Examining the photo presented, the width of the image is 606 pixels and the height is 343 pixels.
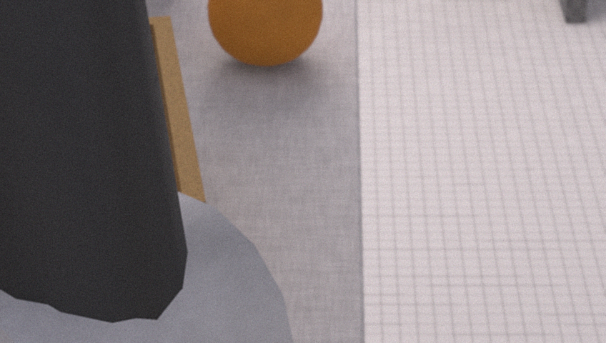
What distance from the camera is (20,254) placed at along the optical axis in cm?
46.5

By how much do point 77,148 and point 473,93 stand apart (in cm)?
190.7

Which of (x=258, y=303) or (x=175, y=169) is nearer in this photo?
(x=258, y=303)

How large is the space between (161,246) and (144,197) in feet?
0.058

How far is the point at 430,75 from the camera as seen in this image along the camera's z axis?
2385mm

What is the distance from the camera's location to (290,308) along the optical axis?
766mm

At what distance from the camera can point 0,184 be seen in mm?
457

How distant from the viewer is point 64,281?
46.6cm

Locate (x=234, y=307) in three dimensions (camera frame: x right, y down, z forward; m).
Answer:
(-0.021, 0.041, 0.499)

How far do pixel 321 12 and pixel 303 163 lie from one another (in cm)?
13.0

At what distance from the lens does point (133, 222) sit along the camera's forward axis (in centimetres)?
46.7

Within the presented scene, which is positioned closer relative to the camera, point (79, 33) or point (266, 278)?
point (79, 33)

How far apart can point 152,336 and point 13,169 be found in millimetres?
65

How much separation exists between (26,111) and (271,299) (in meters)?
0.107

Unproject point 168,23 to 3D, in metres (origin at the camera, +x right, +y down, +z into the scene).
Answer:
(-0.071, -0.078, 0.869)

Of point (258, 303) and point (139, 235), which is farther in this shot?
point (258, 303)

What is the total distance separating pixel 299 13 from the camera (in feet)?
3.155

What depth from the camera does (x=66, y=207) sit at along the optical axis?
1.499ft

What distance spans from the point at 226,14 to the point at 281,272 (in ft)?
0.732

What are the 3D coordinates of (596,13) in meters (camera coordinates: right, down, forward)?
(0.459, -0.248, 2.572)

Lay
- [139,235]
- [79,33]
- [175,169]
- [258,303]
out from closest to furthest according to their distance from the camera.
[79,33], [139,235], [258,303], [175,169]

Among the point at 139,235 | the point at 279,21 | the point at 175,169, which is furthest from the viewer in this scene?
the point at 279,21

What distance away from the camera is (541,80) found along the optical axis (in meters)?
2.366
